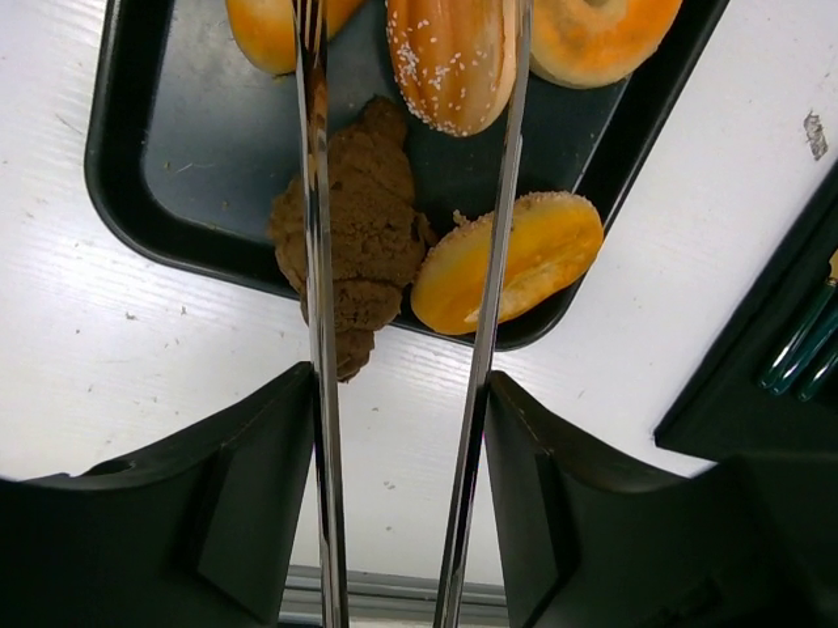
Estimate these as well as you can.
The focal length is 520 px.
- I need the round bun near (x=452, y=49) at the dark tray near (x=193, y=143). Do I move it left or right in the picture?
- left
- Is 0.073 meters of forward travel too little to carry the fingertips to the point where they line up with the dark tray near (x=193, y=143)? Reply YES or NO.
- YES
